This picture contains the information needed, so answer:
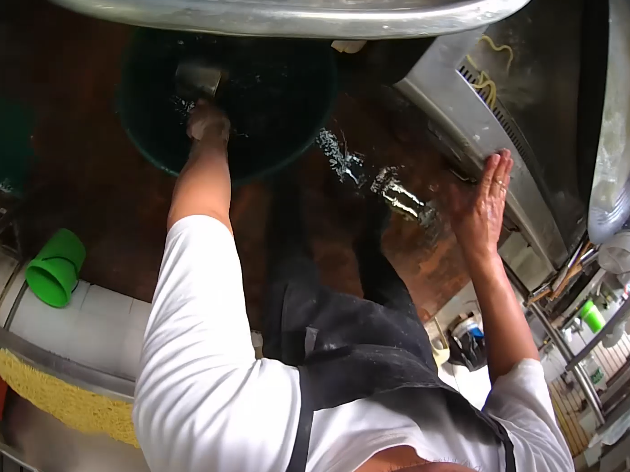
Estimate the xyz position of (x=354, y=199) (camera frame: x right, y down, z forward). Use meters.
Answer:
(0.215, -0.199, 1.511)

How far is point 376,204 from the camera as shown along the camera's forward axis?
1.371m

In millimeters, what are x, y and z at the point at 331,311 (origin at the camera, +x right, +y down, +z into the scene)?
(37, 170, 615)

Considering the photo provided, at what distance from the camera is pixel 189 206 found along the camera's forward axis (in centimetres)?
34.1

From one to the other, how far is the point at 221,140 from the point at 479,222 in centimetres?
45.6

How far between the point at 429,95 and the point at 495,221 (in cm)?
22.8

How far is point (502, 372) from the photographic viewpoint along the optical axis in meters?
0.304

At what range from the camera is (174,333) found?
0.196 m

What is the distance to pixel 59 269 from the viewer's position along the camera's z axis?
81.0 cm

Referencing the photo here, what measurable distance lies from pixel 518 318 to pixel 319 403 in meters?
0.342

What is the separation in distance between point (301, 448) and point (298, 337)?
0.415 m

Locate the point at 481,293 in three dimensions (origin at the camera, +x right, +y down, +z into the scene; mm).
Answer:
(261, 88, 375)

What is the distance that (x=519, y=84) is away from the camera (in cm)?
35.0

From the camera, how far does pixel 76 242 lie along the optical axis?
0.963 m

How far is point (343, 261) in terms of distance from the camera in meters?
1.468

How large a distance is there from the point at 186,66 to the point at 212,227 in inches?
18.41

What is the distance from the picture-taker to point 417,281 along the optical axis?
188.7 centimetres
